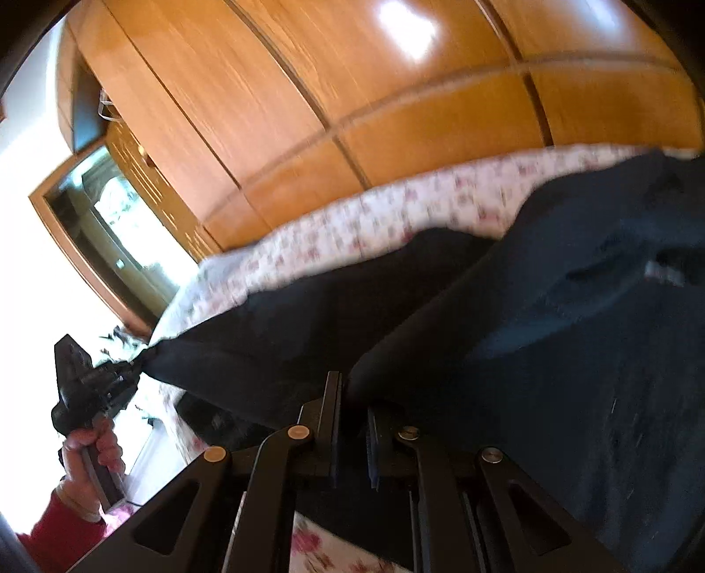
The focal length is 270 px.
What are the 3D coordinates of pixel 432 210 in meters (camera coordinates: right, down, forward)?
(0.106, -0.124, 0.325)

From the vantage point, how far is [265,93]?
1.453 ft

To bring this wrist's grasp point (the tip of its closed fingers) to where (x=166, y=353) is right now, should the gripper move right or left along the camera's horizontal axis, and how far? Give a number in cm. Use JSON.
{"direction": "left", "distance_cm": 21.3}

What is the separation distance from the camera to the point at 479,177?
0.32m

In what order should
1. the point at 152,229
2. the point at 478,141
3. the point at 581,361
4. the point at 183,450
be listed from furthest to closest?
the point at 152,229 > the point at 478,141 > the point at 183,450 > the point at 581,361

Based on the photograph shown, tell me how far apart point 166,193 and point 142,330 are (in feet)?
3.77

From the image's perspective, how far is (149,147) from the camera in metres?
0.70

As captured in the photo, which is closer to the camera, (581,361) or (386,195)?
(581,361)

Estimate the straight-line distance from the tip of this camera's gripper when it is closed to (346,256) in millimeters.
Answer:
257

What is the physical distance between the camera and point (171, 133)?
618 mm

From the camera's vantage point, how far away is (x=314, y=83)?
397 mm

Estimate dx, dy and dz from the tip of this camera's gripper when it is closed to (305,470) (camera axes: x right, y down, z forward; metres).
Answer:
(-0.014, 0.008, -0.066)

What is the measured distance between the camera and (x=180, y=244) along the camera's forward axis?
6.881 ft

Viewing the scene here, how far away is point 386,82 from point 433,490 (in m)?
0.54

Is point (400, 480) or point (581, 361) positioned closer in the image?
point (400, 480)

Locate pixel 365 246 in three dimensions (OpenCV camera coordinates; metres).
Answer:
(0.020, -0.080, 0.356)

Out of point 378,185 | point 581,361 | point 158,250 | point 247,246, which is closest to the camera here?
point 581,361

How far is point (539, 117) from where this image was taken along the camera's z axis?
0.28m

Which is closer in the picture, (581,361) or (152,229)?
(581,361)

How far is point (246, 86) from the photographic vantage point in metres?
0.44

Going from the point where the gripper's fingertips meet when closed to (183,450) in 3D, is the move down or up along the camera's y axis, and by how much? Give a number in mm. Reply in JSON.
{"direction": "down", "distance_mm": 144}

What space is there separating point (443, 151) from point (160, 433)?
2550mm

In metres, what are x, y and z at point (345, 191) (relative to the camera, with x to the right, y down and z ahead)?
(-0.013, -0.271, 0.595)

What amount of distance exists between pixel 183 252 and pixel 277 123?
7.718 ft

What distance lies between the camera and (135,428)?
169.8 cm

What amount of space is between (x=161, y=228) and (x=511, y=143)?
10.384 ft

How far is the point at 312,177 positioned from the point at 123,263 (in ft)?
12.62
